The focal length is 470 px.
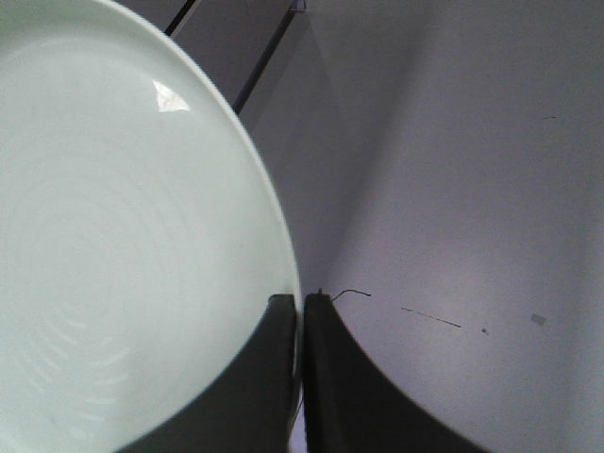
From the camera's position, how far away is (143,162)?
160 mm

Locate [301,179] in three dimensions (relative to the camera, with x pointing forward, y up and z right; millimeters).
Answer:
(1429, 92, 3)

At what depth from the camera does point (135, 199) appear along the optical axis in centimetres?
16.2

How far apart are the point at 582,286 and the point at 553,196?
10.20 inches

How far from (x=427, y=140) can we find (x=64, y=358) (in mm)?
1372

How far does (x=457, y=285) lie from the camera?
116.3 cm

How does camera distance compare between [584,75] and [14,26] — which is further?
[584,75]

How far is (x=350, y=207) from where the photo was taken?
4.408 feet

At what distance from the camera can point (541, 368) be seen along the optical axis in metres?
1.032

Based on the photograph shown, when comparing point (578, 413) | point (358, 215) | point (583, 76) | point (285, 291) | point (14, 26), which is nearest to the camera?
point (285, 291)

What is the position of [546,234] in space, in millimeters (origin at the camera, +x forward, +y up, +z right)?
(1197, -64, 633)

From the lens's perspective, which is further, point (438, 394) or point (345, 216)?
point (345, 216)

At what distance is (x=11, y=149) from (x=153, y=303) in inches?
3.06

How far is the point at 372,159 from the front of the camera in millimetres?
1422

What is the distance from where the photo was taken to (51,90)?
0.165 meters

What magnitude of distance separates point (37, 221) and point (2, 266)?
23mm

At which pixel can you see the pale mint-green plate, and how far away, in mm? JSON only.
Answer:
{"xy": [123, 236], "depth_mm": 164}

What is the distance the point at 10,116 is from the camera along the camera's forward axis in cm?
17.0
